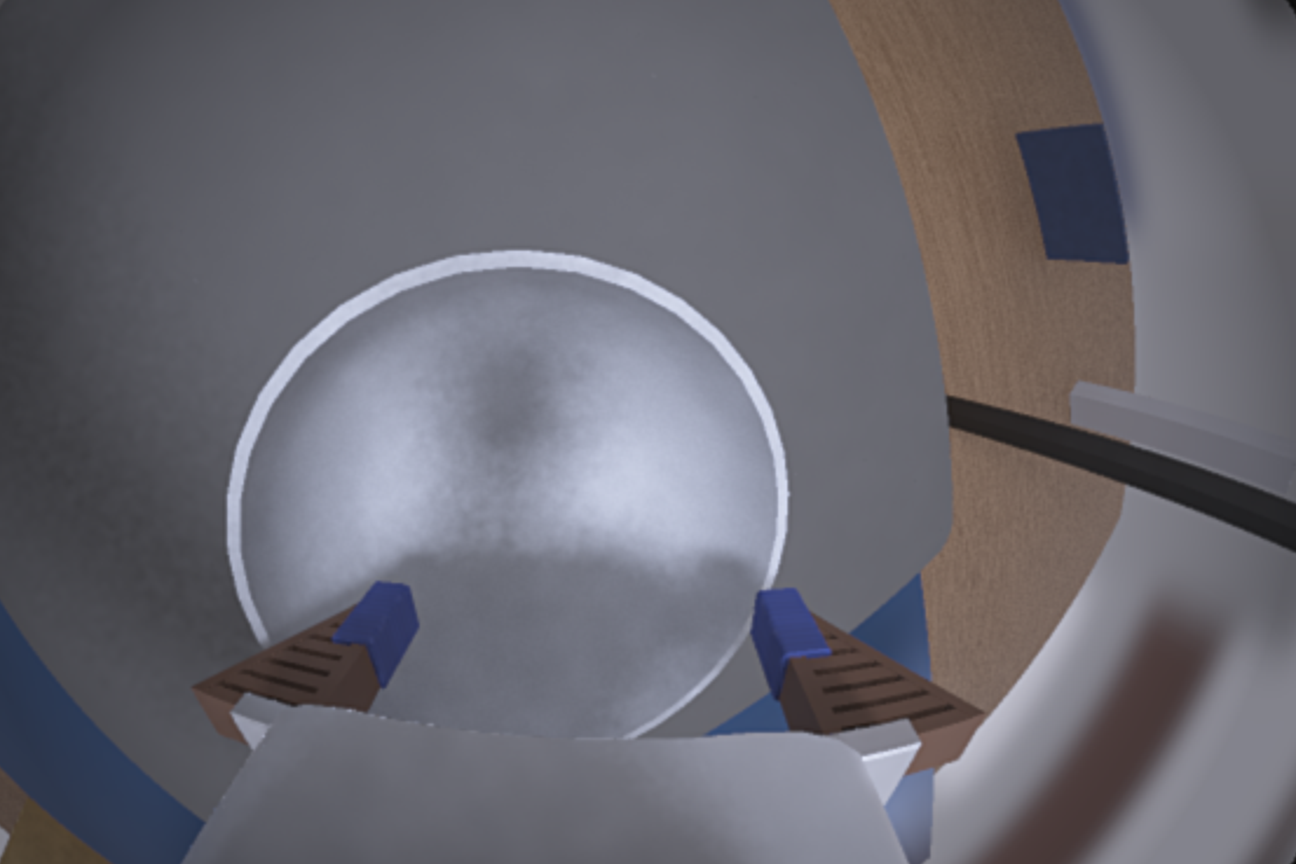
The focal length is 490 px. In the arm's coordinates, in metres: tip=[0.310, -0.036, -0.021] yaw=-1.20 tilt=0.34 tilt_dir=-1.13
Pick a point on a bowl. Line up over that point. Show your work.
Bowl: pixel (516, 492)
Spot straight below the gripper: (540, 531)
Error right in the image ~ -0.007 m
Error up in the image ~ 0.013 m
Image right, in the arm's axes = (cos(yaw), sin(yaw)) = (cos(-1.20), sin(-1.20)) = (0.362, -0.932)
Image up, in the arm's axes = (-sin(yaw), cos(yaw)) = (0.932, 0.362)
Move = error right * image right + error up * image up = -0.007 * (0.362, -0.932) + 0.013 * (0.932, 0.362) = (0.010, 0.011) m
Target = tip + move = (0.310, -0.036) + (0.010, 0.011) = (0.320, -0.025) m
Length of the move = sqrt(0.010**2 + 0.011**2) = 0.015 m
Lined up before the move (within 0.02 m)? 0.015 < 0.02, so yes
